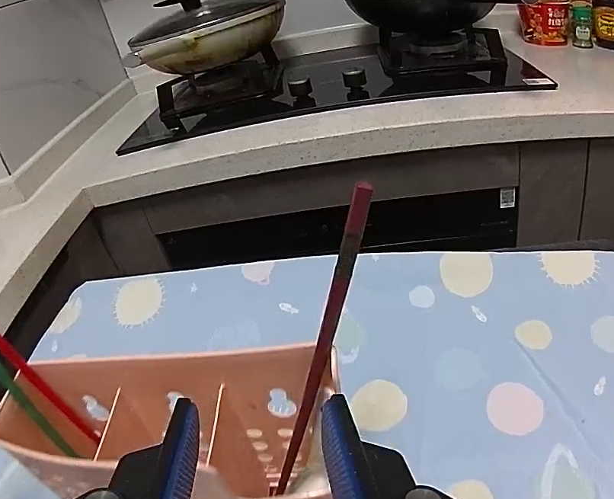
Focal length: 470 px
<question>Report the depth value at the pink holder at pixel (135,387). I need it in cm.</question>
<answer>approx. 24.3 cm</answer>
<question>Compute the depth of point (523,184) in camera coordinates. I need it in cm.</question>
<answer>approx. 66.8 cm</answer>
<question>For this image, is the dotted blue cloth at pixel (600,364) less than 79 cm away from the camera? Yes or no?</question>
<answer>yes</answer>
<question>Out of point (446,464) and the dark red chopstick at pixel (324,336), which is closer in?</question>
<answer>the dark red chopstick at pixel (324,336)</answer>
